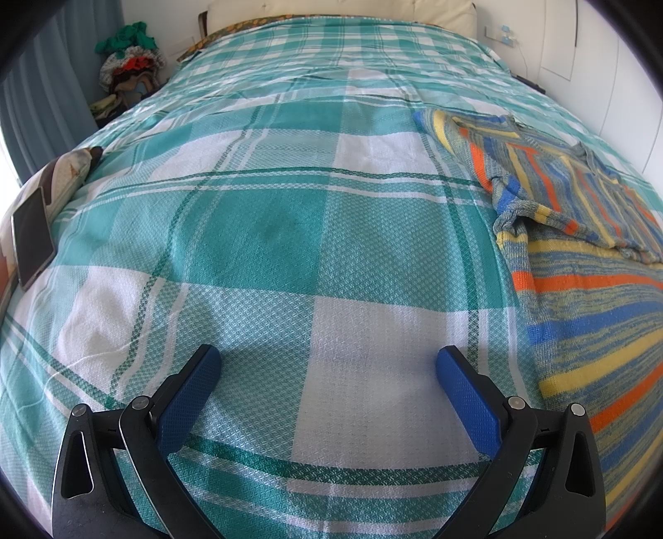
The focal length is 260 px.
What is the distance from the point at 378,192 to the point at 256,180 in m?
0.08

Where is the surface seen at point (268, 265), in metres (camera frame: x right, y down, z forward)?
(-0.027, -0.004, 0.115)

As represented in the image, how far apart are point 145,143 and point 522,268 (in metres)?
0.42

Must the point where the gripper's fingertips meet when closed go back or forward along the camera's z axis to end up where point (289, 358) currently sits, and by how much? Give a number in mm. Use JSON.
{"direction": "back", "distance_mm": 42}

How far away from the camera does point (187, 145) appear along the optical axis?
0.21m

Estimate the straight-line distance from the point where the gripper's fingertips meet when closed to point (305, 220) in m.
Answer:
0.06

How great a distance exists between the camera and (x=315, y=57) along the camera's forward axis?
662mm

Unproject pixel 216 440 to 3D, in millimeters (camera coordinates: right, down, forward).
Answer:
(-40, 59, 71)

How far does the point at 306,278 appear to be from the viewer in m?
0.11

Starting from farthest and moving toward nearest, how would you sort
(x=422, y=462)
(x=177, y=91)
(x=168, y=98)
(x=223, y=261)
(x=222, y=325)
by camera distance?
(x=177, y=91), (x=168, y=98), (x=223, y=261), (x=222, y=325), (x=422, y=462)

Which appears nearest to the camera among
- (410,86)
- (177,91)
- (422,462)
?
(422,462)

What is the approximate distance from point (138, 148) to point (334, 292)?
1.147 feet

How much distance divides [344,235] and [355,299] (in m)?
0.04

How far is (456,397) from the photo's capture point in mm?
71

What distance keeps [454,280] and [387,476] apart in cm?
8.7

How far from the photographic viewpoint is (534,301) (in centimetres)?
9.1

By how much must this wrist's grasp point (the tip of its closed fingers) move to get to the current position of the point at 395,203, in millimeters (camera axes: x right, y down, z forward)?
(40, -76, 10)

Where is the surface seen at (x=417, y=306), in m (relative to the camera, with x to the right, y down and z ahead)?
(0.038, 0.013, 0.102)

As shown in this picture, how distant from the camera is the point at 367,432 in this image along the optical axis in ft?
0.24

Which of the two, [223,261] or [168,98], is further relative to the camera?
[168,98]

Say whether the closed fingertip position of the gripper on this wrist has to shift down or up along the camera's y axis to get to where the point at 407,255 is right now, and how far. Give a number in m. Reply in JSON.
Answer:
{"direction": "up", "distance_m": 0.044}

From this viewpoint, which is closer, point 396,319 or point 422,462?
point 422,462

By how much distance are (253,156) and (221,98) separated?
288mm

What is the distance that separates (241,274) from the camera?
0.11m

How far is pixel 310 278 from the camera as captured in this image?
0.360 ft

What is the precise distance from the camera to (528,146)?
7.25 inches

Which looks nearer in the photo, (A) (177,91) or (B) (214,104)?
(B) (214,104)
